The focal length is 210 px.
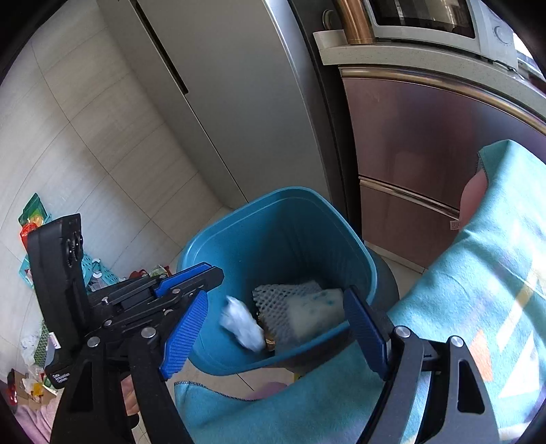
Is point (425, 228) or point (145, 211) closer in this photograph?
point (425, 228)

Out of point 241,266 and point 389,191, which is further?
point 389,191

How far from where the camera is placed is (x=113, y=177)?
0.84m

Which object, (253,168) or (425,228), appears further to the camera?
(253,168)

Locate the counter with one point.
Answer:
[427,65]

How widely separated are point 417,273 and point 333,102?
2.158 ft

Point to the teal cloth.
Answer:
(478, 273)

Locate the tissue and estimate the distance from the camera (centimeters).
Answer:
[242,324], 27.4 centimeters

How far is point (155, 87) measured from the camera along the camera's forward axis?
66.2cm

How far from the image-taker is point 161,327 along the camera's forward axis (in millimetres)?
76

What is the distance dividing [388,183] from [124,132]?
1201 millimetres

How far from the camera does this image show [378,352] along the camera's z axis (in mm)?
67

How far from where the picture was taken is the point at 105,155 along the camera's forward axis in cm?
76.1

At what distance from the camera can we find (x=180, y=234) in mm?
1294

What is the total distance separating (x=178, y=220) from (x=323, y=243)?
1.20 metres

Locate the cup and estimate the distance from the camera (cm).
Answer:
(307, 314), 27.2 cm

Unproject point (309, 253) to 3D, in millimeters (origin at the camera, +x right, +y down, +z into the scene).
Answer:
(55, 25, 325)

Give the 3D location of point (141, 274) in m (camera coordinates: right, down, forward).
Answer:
(-0.825, 0.230, 1.100)

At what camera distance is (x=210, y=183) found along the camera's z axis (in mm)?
1210

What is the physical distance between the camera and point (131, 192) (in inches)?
37.76

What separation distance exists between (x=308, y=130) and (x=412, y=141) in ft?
0.80
